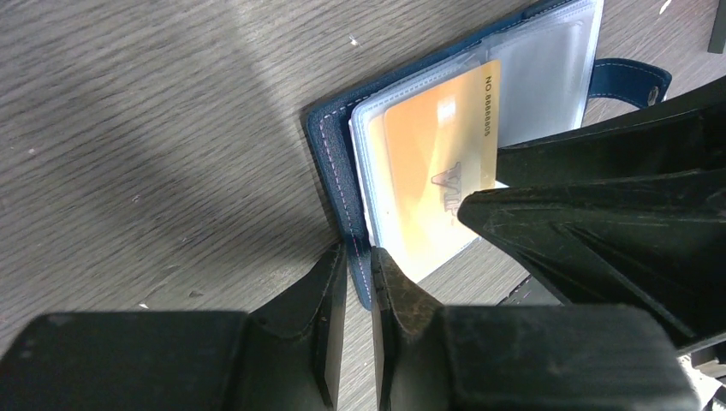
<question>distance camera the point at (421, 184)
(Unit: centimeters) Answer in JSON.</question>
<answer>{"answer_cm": 14.4}</answer>
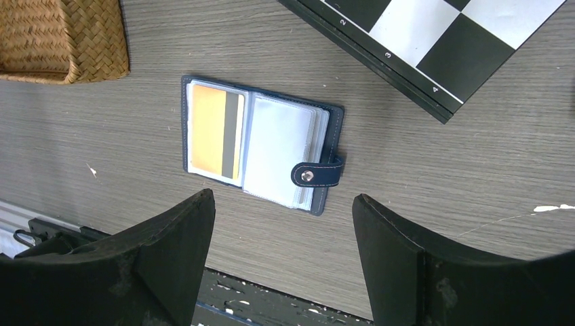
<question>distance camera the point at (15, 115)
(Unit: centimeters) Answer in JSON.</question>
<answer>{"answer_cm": 43.5}</answer>
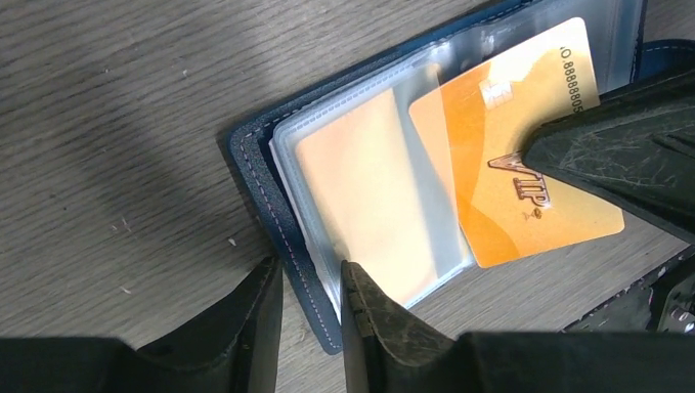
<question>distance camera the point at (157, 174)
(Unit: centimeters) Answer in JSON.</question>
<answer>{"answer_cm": 11.7}</answer>
